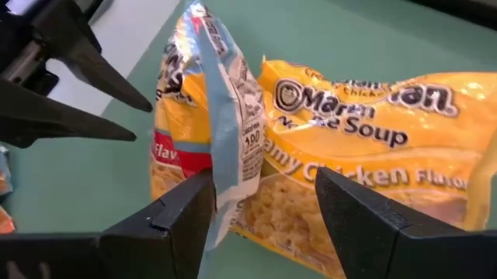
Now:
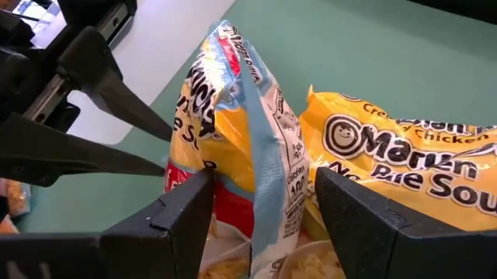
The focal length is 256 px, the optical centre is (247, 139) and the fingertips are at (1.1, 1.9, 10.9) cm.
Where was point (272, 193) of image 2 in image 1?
[228, 142]
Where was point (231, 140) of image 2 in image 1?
[196, 99]
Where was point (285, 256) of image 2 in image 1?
[247, 197]
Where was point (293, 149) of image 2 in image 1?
[246, 107]
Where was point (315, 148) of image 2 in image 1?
[268, 107]
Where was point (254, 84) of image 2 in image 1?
[217, 53]
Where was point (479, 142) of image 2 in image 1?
[386, 94]
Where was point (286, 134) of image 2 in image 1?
[244, 96]
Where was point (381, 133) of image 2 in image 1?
[318, 92]
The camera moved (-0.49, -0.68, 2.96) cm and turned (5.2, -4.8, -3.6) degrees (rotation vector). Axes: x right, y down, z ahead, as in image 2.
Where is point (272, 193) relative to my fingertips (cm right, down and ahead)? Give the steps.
In image 1: (228, 142)
Lens distortion: small
With the camera's turn undone = (228, 142) rotated by (-5.2, 4.8, 3.6) degrees = (249, 165)
Shift in y = 165 - 193 = -28 px
Pixels from centre = 165 - 139 = 26 px
Depth = (focal length * move down - pixels from centre * move ahead) / shift = (256 * (-0.68) - 26 * 2.96) / (-28) = (-174.08 - 76.96) / (-28) = -251.04 / (-28) = 9.0 cm
Right of the camera = (x - centre x) * depth / focal length = (272 - 247) * 9.0 / 256 = 0.9 cm
Down from the camera = (y - centre y) * depth / focal length = (193 - 139) * 9.0 / 256 = 1.9 cm
Offset = (right, down, depth) - fingertips = (0.9, 1.9, 9.0) - (1.1, 1.9, 10.9) = (-0.2, 0.0, -1.9) cm
Is that point where the fingertips would close? yes
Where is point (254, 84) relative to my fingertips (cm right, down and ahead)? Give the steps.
In image 1: (217, 53)
Lens distortion: small, but the shift is too small to rely on once the turn is undone
Depth ~ 10.0 cm
Right of the camera = (x - centre x) * depth / focal length = (254 - 247) * 10.0 / 256 = 0.3 cm
Down from the camera = (y - centre y) * depth / focal length = (84 - 139) * 10.0 / 256 = -2.1 cm
Offset = (right, down, depth) - fingertips = (0.3, -2.1, 10.0) - (1.1, 1.9, 10.9) = (-0.8, -4.0, -0.9) cm
Is that point where the fingertips would close? no
